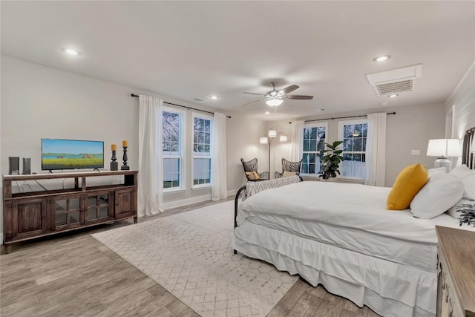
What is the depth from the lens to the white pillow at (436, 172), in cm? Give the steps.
Edges: (428, 174), (446, 168)
Real size across the view ≈ 24.1 cm
Size in the image = √((446 - 428)² + (174 - 168)²) = 19 px
Focal length ≈ 220 px
Depth = focal length · real size / size in the image = 220 · 24.1 / 19 = 279.1 cm
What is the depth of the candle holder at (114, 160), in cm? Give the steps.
Edges: (114, 150), (114, 170)
Real size across the view ≈ 35.7 cm
Size in the image = 170 - 150 = 20 px
Depth = focal length · real size / size in the image = 220 · 35.7 / 20 = 392.7 cm
